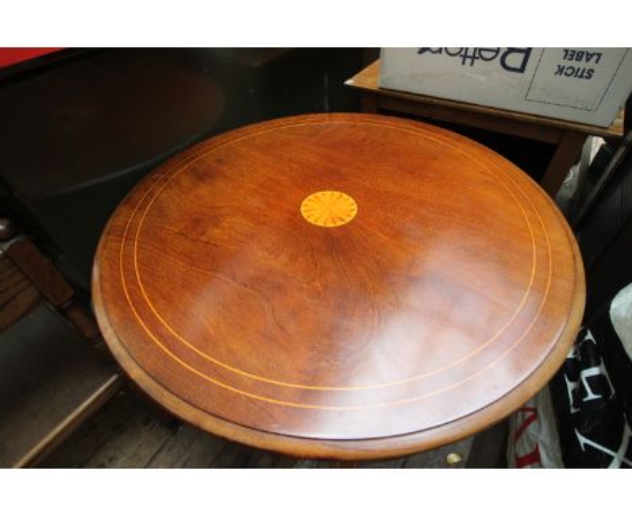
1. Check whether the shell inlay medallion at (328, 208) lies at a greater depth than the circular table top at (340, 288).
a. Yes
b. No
a
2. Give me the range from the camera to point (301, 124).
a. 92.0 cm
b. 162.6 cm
a
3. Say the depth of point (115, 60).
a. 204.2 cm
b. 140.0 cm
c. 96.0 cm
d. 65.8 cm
c
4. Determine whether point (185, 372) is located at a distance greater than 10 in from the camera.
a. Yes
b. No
a
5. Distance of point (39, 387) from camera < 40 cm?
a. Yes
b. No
b
